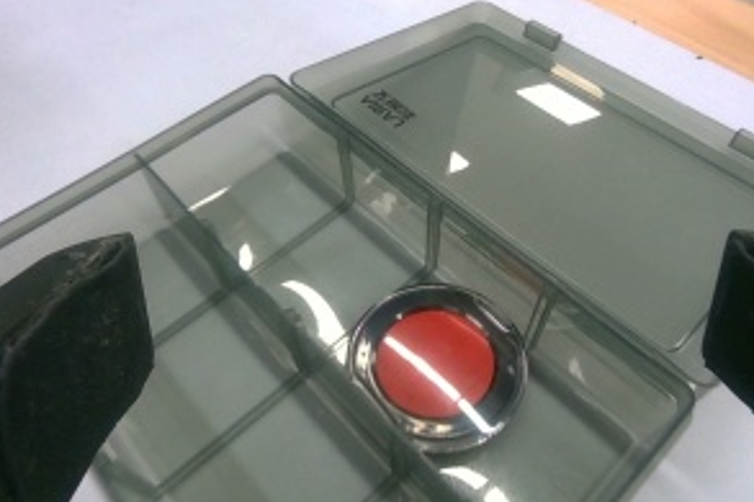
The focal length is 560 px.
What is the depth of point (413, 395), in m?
0.19
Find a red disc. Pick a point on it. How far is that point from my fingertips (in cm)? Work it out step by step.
Where the fingertips would meet: at (429, 294), depth ≈ 11.2 cm
Red disc: at (436, 359), depth ≈ 19.4 cm
Forward = object depth − fingertip depth = 19.4 − 11.2 = 8.2 cm
Right of the fingertips ≈ 0.9 cm
Down from the fingertips ≈ 2.7 cm
Straight-line distance = √(forward² + right² + down²) = √(8.2² + 0.9² + 2.7²) = 8.7 cm
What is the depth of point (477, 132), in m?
0.27
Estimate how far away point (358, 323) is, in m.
0.20
